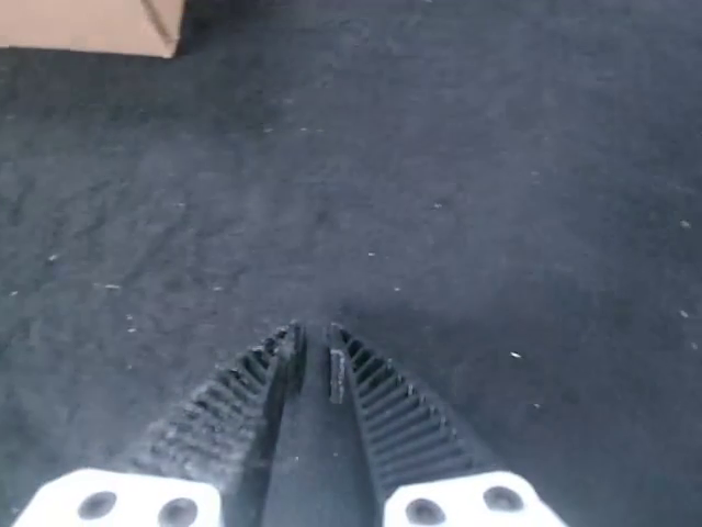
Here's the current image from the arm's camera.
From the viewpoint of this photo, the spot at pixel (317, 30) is 15.7 centimetres away.
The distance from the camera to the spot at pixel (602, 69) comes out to 15.2 centimetres.
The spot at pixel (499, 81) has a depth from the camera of 15.3 centimetres.
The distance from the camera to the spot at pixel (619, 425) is 13.9 centimetres.
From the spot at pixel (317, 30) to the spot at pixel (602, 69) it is 8.8 centimetres.
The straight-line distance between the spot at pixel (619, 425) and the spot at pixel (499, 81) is 10.6 centimetres.
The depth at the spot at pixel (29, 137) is 15.7 centimetres.
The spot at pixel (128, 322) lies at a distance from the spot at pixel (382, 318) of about 7.6 centimetres.
